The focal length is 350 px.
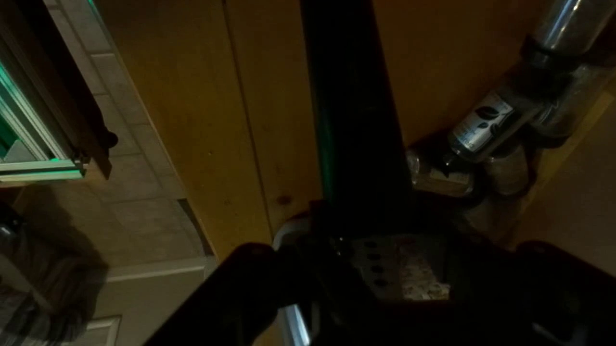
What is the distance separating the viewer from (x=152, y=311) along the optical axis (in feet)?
7.296

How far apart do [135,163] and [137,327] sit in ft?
3.728

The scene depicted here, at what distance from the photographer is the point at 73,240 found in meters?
2.115

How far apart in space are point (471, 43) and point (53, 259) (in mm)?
2530

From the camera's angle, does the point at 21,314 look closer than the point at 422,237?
No

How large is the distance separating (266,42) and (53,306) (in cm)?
241.6

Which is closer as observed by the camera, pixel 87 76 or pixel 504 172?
pixel 504 172

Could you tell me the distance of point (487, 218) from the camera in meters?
0.433

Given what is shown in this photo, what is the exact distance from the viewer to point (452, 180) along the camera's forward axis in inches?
14.45

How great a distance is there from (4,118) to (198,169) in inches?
9.33

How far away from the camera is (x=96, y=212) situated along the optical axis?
6.322ft

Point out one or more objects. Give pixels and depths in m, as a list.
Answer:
- jars [481,130]: 0.324 m

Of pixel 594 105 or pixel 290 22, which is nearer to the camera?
pixel 290 22

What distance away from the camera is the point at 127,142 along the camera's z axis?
1.555 meters

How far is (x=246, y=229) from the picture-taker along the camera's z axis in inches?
18.10

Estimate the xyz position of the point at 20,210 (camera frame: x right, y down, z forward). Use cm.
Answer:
(-42.9, 5.2, 52.2)

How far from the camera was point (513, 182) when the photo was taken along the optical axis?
38.4cm

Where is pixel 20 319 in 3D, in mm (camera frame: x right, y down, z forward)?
(-1358, 673, 1653)
